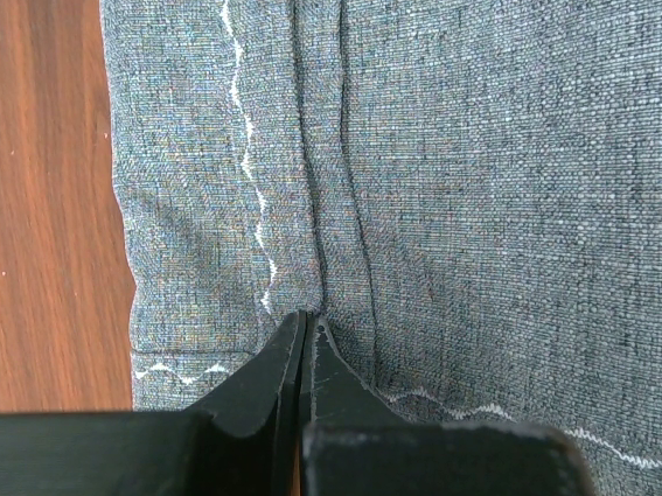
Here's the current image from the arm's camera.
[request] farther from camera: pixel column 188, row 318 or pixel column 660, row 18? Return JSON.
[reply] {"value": "pixel column 188, row 318"}
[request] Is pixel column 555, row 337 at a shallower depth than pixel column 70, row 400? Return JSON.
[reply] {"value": true}
